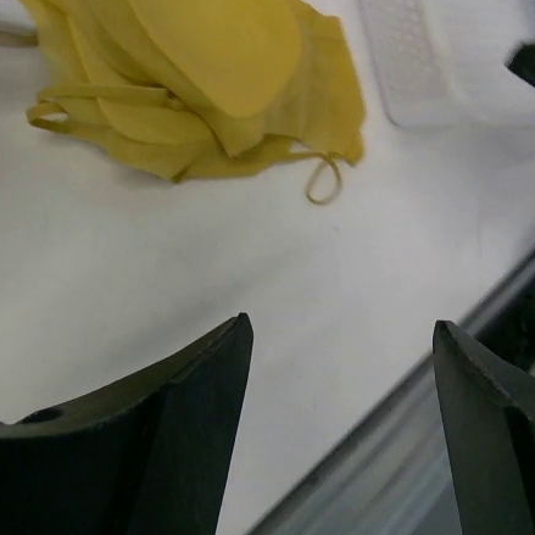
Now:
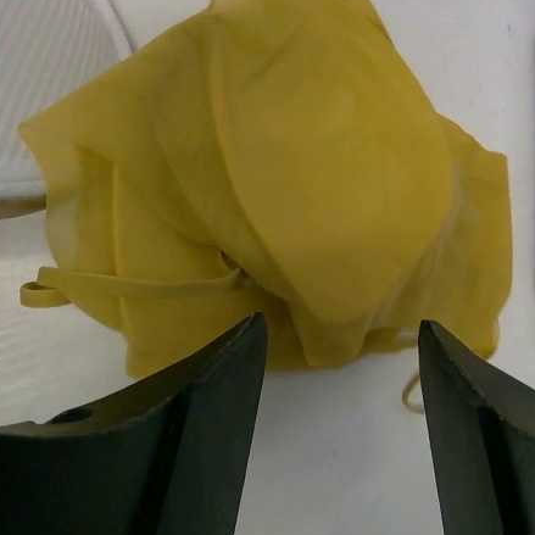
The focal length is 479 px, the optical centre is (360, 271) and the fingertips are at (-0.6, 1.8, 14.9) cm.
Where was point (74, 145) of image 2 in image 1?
out of view
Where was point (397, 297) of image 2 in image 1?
[280, 111]
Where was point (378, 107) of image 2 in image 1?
out of view
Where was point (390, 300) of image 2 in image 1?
[275, 111]
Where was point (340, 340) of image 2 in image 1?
[247, 131]
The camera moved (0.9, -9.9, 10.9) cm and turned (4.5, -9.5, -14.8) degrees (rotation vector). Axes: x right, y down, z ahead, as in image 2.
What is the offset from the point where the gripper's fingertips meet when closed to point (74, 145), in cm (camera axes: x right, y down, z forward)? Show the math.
Same point in image 1: out of view, so can't triangulate
Depth by eye ≈ 13.8 cm
Right of the camera = (x − centre x) × depth ÷ focal length = (74 − 360) × 13.8 ÷ 479 = -8.2 cm
Down from the camera = (y − centre y) × depth ÷ focal length = (145 − 271) × 13.8 ÷ 479 = -3.6 cm
From the fingertips = (right, down, depth) − fingertips = (-8.2, -3.6, 13.8) − (-0.6, 1.8, 14.9) = (-7.6, -5.4, -1.1) cm
Would closing now pinch that exact spot? no
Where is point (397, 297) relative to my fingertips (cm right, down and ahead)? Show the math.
Same point in image 1: (280, 111)
Lens distortion: small
With the camera's turn undone = (280, 111) rotated by (-4.5, 9.5, 14.8) degrees = (398, 148)
Disparity in y = 148 − 297 = -149 px
Pixels from centre = 148 − 271 = -123 px
Depth = (focal length × move down − pixels from centre × move ahead) ÷ disparity = (479 × (-9.9) − (-123) × 10.9) ÷ (-149) = (-4742.1 − (-1340.7)) ÷ (-149) = -3401.4 ÷ (-149) = 22.8 cm
Right of the camera = (x − centre x) × depth ÷ focal length = (397 − 360) × 22.8 ÷ 479 = 1.8 cm
Down from the camera = (y − centre y) × depth ÷ focal length = (297 − 271) × 22.8 ÷ 479 = 1.2 cm
From the fingertips = (right, down, depth) − fingertips = (1.8, 1.2, 22.8) − (-0.6, 1.8, 14.9) = (2.4, -0.6, 7.9) cm
Would closing now pinch that exact spot? no
